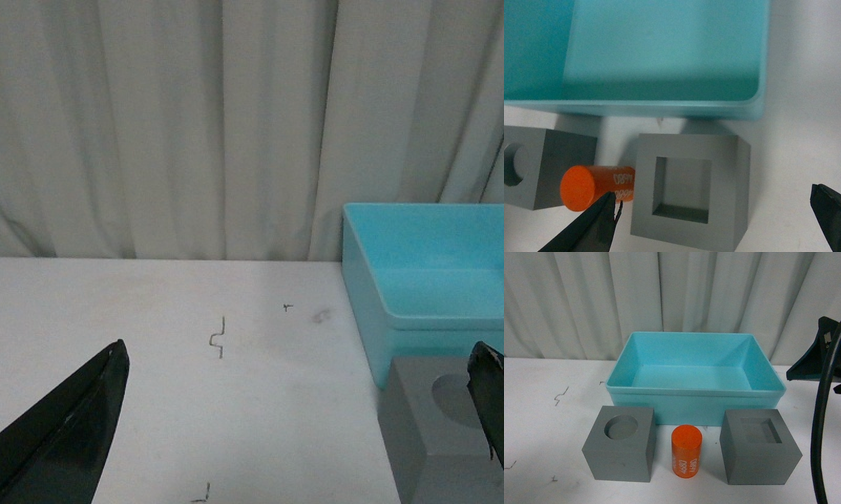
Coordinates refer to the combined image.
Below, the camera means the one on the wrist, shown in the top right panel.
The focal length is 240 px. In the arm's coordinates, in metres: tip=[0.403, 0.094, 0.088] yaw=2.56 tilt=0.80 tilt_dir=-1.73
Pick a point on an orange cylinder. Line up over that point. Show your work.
Orange cylinder: pixel (593, 186)
Spot straight below the gripper: (741, 190)
Offset right in the picture ≈ -0.139 m
Offset up in the picture ≈ 0.000 m
Picture right, in the arm's axes = (cos(yaw), sin(yaw)) = (cos(2.56), sin(2.56)) = (-0.836, 0.549)
Picture up, in the arm's axes = (-sin(yaw), cos(yaw)) = (-0.549, -0.836)
Move = offset right · picture right + offset up · picture up = -0.139 · (-0.836, 0.549) + 0.000 · (-0.549, -0.836) = (0.116, -0.076) m
Target = tip + move = (0.403, 0.094) + (0.116, -0.076) = (0.519, 0.018) m
Length of the move = √(0.116² + (-0.076)²) = 0.139 m
Lined up already (within 0.02 m)? 0.139 ≥ 0.02, so no
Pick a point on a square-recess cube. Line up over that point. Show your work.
Square-recess cube: pixel (690, 228)
Spot straight below the gripper: (741, 190)
Offset right in the picture ≈ -0.038 m
Offset up in the picture ≈ -0.030 m
Picture right, in the arm's axes = (cos(yaw), sin(yaw)) = (cos(2.56), sin(2.56)) = (-0.836, 0.549)
Picture up, in the arm's axes = (-sin(yaw), cos(yaw)) = (-0.549, -0.836)
Move = offset right · picture right + offset up · picture up = -0.038 · (-0.836, 0.549) + (-0.030) · (-0.549, -0.836) = (0.048, 0.004) m
Target = tip + move = (0.403, 0.094) + (0.048, 0.004) = (0.451, 0.098) m
Length of the move = √(0.048² + 0.004²) = 0.048 m
Lined up already (within 0.02 m)? 0.048 ≥ 0.02, so no
